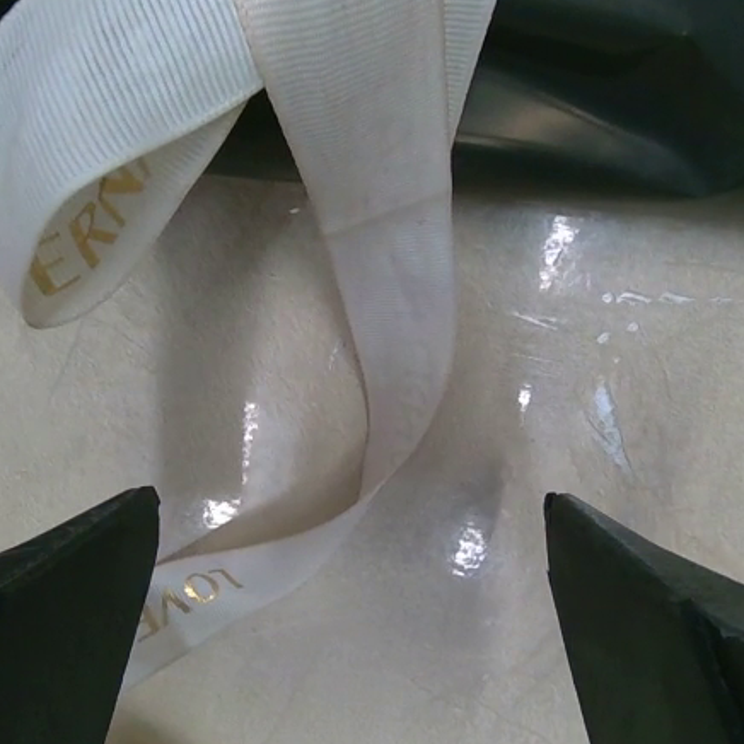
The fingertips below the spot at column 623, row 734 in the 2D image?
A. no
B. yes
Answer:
A. no
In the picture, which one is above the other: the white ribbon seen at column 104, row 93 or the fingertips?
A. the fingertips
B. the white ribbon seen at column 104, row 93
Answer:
B. the white ribbon seen at column 104, row 93
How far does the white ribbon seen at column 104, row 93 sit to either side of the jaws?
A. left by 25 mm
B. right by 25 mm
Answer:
A. left by 25 mm
